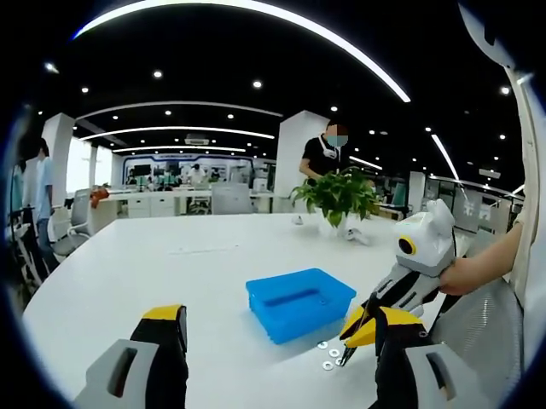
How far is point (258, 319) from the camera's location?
0.275 metres

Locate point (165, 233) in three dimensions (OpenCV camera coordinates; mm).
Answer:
(-491, 55, 642)

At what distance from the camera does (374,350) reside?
199 mm

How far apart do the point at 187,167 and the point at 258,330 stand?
532.7 cm

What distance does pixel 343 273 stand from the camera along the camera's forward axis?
0.466 metres

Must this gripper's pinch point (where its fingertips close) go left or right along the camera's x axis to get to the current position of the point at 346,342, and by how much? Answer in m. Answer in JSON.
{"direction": "right", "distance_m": 0.071}

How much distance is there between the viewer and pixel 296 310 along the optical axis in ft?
0.997

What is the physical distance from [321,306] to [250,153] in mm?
5163

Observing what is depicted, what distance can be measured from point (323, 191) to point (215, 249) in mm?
494

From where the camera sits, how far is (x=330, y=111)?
9.629ft

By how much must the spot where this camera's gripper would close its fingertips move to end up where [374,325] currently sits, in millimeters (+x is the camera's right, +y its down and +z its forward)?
(97, 56, 38)

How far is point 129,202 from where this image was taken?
184.1cm

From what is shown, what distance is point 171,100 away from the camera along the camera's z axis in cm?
248.9

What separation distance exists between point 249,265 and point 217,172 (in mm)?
4892

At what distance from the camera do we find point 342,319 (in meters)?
0.282

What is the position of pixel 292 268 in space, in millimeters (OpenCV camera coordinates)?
(26, 132, 483)

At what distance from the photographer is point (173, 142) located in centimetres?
431.4

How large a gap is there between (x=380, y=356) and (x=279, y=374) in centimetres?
17.1

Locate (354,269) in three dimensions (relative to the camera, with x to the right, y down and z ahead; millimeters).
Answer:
(212, 145, 493)

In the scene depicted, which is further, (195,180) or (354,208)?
(195,180)

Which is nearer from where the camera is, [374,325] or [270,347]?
[374,325]

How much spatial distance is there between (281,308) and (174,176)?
5322 millimetres

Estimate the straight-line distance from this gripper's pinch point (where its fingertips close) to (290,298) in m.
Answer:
0.242

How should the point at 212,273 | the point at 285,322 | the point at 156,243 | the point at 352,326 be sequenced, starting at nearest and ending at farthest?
the point at 352,326 → the point at 285,322 → the point at 212,273 → the point at 156,243

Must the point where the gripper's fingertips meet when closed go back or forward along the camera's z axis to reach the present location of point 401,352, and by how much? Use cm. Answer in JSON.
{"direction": "back", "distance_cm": 6.5}

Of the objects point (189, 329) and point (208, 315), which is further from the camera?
point (208, 315)

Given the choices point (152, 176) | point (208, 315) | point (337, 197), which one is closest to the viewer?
point (208, 315)
